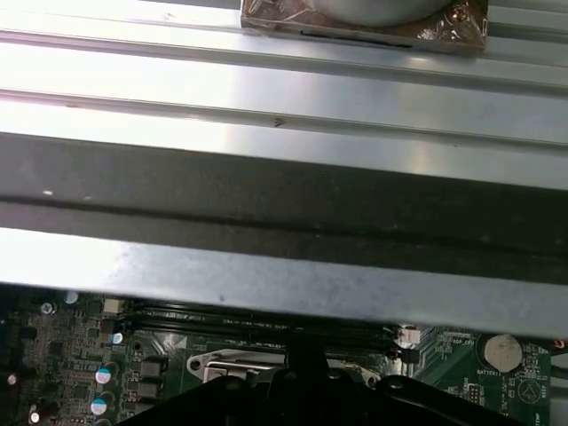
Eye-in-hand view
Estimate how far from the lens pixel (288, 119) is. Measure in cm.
Its depth is about 22.9 cm.
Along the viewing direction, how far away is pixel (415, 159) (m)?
Estimated at 0.223 m.
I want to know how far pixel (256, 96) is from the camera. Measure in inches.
Roughly 8.9 in from the viewpoint.
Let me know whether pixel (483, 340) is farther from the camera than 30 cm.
no
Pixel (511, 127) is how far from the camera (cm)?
I'd estimate 22.6 cm.
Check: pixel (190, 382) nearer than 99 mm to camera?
no
